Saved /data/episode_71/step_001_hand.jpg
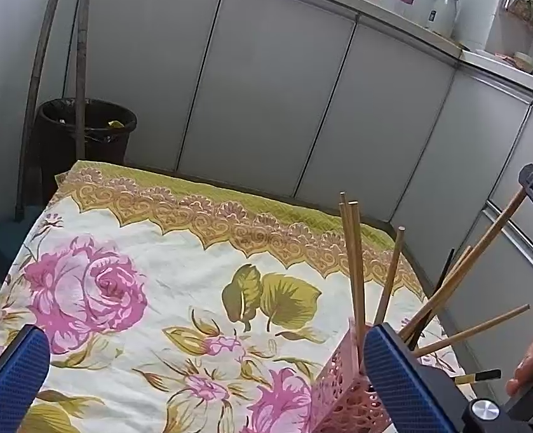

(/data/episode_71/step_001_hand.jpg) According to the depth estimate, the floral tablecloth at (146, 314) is 39.8 centimetres from the camera.
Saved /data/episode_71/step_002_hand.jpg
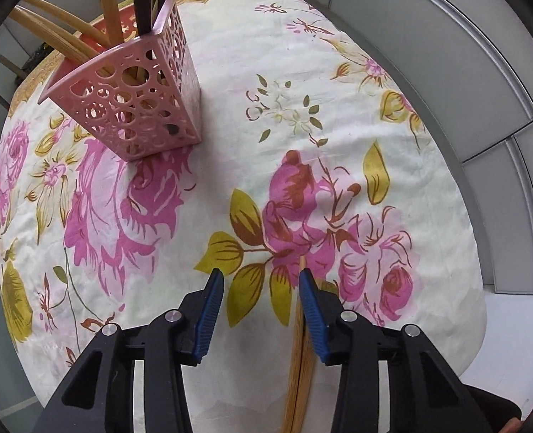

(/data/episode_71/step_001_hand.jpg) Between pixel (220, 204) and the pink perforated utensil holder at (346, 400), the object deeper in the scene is pixel (220, 204).
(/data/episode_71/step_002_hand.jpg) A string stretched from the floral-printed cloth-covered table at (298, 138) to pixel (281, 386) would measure 18.3 centimetres.
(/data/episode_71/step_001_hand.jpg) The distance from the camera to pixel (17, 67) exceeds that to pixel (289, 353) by 22.9 centimetres.
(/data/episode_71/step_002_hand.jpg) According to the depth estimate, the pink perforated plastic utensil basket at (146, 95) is 9.1 centimetres from the camera.
